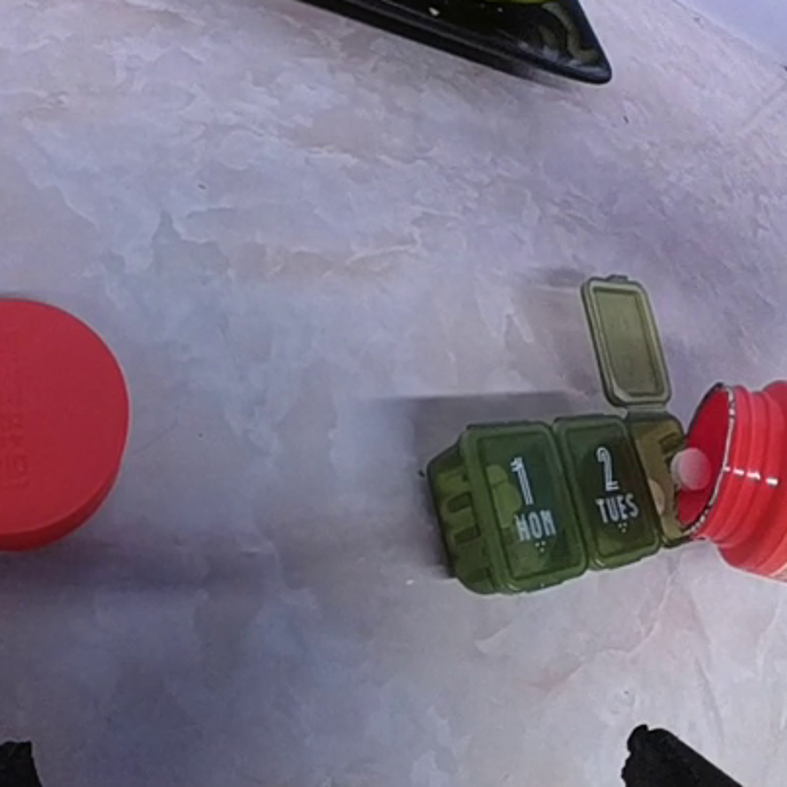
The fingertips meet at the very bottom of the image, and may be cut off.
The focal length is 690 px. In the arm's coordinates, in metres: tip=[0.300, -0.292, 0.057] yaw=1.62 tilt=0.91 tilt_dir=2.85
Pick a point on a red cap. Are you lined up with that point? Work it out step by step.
Red cap: pixel (8, 394)
Going straight down, the gripper lands at: (243, 762)
Error right in the image ≈ -0.056 m
Error up in the image ≈ 0.070 m
Image right, in the arm's axes = (cos(yaw), sin(yaw)) = (cos(1.62), sin(1.62)) = (-0.049, 0.999)
Image up, in the arm's axes = (-sin(yaw), cos(yaw)) = (-0.999, -0.049)
Move = error right × image right + error up × image up = -0.056 × (-0.049, 0.999) + 0.070 × (-0.999, -0.049) = (-0.067, -0.059) m
New position = tip + move = (0.300, -0.292) + (-0.067, -0.059) = (0.233, -0.351) m
Distance to move = √((-0.067)² + (-0.059)²) = 0.089 m
Lined up (within 0.02 m)? 0.089 ≥ 0.02, so no
